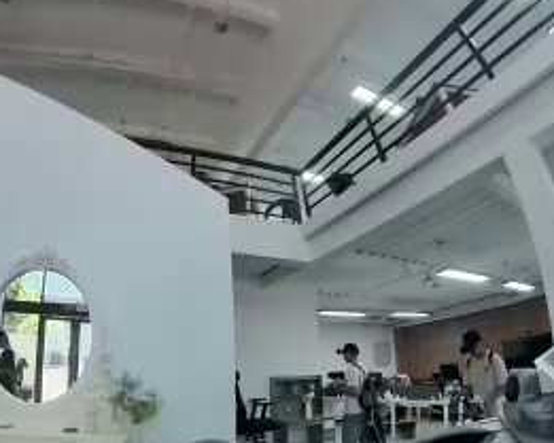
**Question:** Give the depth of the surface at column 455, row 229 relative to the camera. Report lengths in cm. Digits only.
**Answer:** 428

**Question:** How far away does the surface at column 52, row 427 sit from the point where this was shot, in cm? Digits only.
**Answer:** 84

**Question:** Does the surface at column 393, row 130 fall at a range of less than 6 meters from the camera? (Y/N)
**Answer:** Y.

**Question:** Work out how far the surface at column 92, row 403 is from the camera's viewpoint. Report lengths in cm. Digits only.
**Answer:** 98

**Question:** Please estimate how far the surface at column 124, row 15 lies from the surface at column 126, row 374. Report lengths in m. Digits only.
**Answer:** 5.38

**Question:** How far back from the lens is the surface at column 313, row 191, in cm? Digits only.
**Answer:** 469

